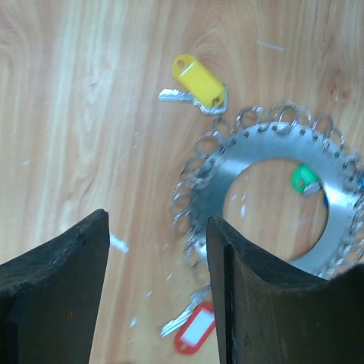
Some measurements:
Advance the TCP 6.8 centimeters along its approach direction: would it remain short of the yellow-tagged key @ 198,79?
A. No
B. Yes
B. Yes
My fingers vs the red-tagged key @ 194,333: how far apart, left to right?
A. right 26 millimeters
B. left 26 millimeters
A. right 26 millimeters
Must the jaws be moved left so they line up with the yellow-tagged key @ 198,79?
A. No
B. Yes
A. No
